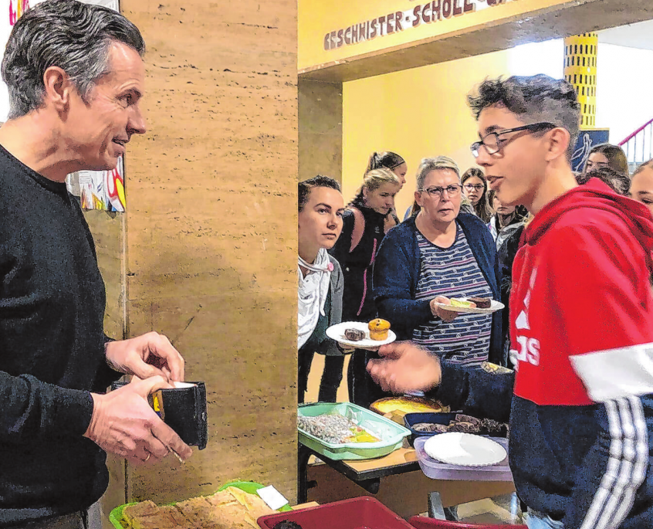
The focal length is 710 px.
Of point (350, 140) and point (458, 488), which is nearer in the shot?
point (458, 488)

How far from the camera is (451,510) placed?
2693mm

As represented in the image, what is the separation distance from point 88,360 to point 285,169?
1.02 metres

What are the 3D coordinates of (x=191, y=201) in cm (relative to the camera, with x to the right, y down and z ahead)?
(-40, -19, 212)

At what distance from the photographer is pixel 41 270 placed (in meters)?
1.31

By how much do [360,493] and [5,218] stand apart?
1974mm

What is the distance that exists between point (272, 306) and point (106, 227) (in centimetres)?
58

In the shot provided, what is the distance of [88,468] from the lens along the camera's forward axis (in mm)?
1441

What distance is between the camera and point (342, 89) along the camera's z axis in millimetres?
8368

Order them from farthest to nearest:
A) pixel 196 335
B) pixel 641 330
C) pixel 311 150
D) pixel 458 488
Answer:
pixel 311 150
pixel 458 488
pixel 196 335
pixel 641 330

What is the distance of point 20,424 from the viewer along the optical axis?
1206mm

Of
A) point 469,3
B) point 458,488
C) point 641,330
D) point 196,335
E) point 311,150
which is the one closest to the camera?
point 641,330

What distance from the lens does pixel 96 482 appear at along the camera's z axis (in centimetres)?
147

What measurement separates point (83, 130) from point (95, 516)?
0.83m

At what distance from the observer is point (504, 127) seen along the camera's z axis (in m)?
1.57

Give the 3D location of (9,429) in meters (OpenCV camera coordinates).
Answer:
(-0.54, 0.28, 1.20)

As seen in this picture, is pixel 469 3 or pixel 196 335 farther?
pixel 469 3

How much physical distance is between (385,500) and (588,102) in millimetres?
6333

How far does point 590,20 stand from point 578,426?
4.31m

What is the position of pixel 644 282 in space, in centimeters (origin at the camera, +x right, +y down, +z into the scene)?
(60, 3, 136)

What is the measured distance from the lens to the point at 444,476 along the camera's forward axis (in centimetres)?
221

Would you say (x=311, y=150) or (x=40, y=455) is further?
(x=311, y=150)

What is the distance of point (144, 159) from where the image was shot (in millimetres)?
2032
